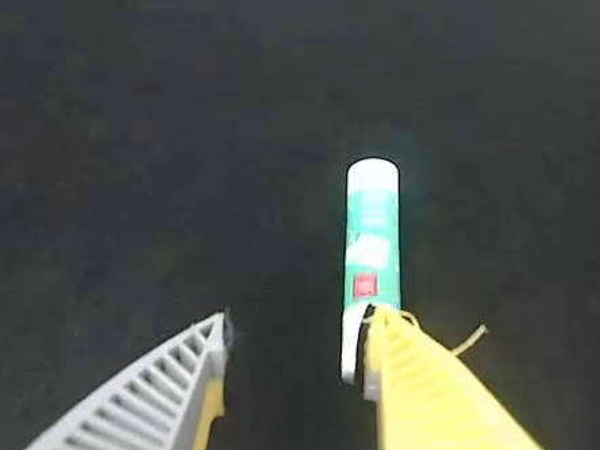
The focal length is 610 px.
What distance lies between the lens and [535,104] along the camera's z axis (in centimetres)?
29.7

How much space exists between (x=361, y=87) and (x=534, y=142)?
0.083 m

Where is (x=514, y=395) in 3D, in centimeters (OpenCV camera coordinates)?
(7.7, 6.1, 23.2)

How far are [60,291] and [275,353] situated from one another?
0.078 m

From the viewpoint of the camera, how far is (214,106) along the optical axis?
261mm

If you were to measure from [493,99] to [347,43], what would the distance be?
74 millimetres

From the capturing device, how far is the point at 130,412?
0.097 m

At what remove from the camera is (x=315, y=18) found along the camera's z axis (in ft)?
0.967

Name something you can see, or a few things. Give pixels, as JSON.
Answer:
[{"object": "glue stick", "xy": [373, 241]}]

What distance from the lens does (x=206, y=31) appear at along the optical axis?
0.278 m

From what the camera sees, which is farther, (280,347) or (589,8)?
(589,8)

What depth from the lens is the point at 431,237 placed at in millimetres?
253

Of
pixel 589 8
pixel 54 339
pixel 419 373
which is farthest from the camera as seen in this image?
pixel 589 8

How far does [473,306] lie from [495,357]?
0.020 meters

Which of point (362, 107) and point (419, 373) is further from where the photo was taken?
point (362, 107)

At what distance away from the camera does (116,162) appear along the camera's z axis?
241mm

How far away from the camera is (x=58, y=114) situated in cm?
24.5

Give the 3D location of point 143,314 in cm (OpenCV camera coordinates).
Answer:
(-5.5, 3.1, 21.6)
